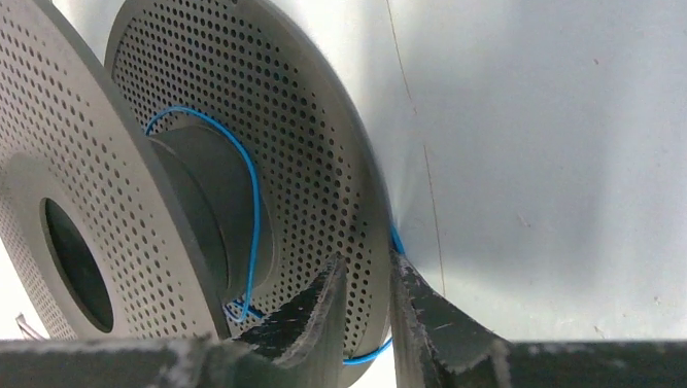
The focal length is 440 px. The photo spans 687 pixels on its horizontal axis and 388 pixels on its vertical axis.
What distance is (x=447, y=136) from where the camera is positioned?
12.4 cm

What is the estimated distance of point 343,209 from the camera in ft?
0.51

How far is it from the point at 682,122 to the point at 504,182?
0.136 ft

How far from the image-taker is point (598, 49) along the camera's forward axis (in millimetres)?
94

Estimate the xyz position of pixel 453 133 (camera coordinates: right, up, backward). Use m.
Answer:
(0.031, 0.017, -0.122)

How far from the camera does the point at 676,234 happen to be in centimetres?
9.3

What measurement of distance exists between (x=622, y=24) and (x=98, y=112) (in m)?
0.12

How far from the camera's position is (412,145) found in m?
0.13

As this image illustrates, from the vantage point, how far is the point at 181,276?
0.11m

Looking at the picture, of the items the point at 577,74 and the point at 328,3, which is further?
the point at 328,3

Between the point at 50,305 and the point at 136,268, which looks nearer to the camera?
the point at 136,268

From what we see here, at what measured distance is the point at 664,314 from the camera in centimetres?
9.9

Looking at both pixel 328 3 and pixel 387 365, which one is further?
pixel 387 365

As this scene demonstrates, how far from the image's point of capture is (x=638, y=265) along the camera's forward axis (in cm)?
10.1

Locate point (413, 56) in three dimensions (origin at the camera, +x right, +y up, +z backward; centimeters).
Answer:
(2.0, 3.8, -12.3)

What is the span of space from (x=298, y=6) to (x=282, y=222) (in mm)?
80

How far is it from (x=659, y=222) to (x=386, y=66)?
81 mm
